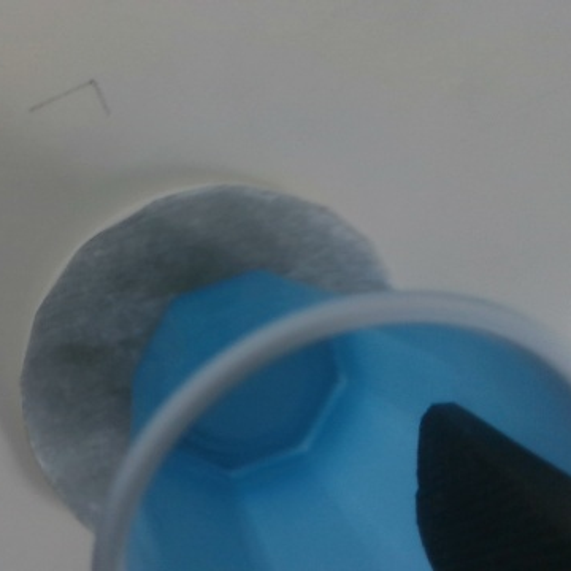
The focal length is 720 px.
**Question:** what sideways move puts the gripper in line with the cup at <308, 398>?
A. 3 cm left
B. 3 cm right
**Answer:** B.

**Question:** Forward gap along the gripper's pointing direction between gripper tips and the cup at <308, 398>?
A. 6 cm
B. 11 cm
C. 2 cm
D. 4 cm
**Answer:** A.

